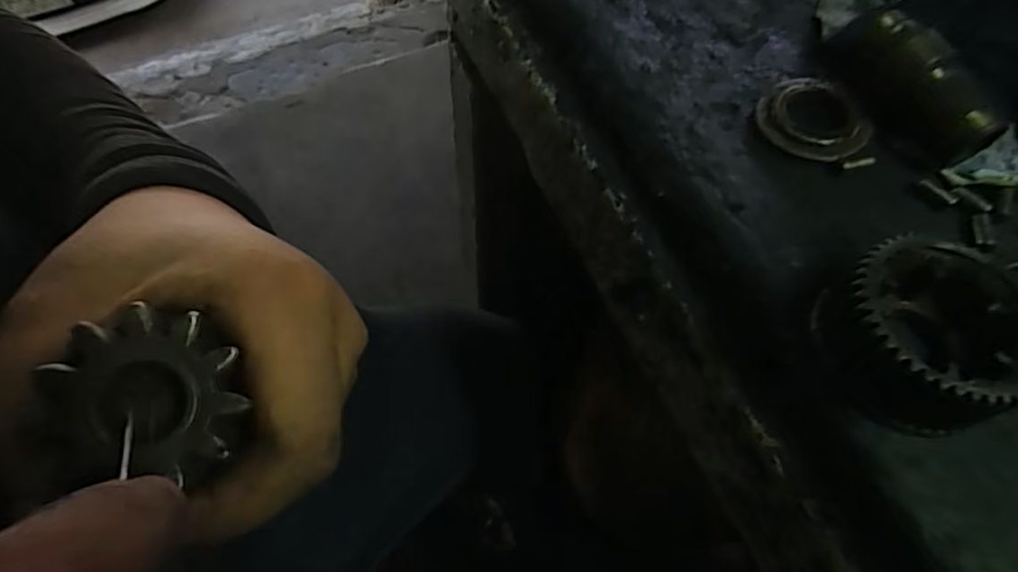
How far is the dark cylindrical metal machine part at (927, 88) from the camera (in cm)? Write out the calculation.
Edge pixels: (861, 15), (970, 158)
Physical span ≈ 7.7 cm
Span in pixels = √((970 - 861)² + (158 - 15)²) = 180 px
Focal length ≈ 580 px
Distance = focal length · physical span / span in pixels = 580 · 7.7 / 180 = 24.8 cm
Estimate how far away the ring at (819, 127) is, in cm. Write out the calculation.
Edge pixels: (752, 121), (869, 121)
Physical span ≈ 5.3 cm
Span in pixels = 869 - 752 = 117 px
Distance = focal length · physical span / span in pixels = 580 · 5.3 / 117 = 26.3 cm
